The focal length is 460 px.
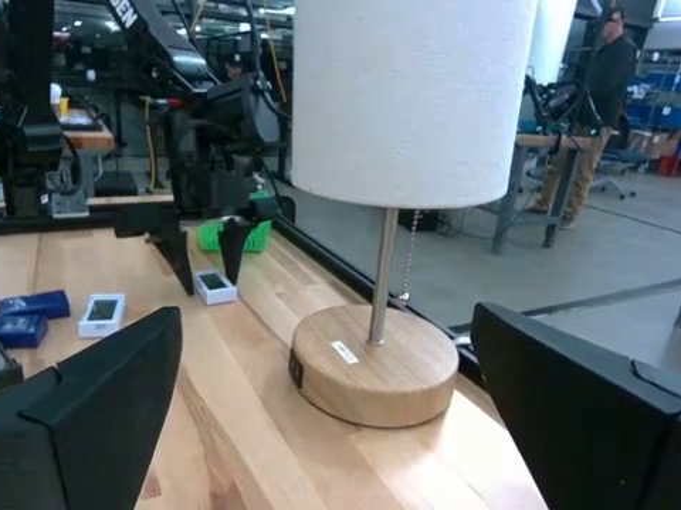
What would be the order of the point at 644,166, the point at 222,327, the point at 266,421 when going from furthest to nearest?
1. the point at 644,166
2. the point at 222,327
3. the point at 266,421

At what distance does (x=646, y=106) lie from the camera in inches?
204.94

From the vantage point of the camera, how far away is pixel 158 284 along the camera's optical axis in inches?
20.74

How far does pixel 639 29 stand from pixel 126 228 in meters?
5.914

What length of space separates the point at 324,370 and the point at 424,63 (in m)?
0.223

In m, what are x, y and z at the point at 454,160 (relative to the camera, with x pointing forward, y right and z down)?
(0.277, 0.066, -0.055)

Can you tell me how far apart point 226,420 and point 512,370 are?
0.285 meters

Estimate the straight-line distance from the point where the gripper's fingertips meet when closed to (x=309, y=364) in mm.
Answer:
259

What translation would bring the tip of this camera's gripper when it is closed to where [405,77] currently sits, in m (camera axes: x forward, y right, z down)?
(0.150, 0.036, -0.117)

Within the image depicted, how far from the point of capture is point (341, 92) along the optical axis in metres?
0.271

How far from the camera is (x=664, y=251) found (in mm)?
3894

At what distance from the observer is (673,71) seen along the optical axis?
5116mm

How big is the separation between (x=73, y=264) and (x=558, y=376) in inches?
23.56

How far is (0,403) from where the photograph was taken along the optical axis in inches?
2.32

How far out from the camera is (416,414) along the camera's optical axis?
1.142ft

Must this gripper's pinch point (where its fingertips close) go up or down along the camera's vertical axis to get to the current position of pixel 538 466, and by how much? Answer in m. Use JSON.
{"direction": "down", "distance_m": 0.021}

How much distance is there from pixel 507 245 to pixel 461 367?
133.72 inches

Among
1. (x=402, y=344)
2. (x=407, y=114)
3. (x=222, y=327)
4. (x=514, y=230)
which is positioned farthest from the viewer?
(x=514, y=230)

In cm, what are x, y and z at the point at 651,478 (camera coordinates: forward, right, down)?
(6.6, 4.1, 3.0)

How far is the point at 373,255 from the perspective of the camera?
120.68 inches

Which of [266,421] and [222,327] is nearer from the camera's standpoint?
[266,421]

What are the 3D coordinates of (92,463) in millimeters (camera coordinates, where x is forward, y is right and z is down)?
(65, -37, 31)

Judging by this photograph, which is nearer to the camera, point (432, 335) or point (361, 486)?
point (361, 486)

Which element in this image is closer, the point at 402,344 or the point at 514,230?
the point at 402,344

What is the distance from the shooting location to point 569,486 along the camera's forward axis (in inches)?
3.18

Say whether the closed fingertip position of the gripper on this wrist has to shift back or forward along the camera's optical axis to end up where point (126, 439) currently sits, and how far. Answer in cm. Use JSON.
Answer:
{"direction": "back", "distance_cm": 3.4}

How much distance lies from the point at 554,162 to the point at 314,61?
11.886 ft
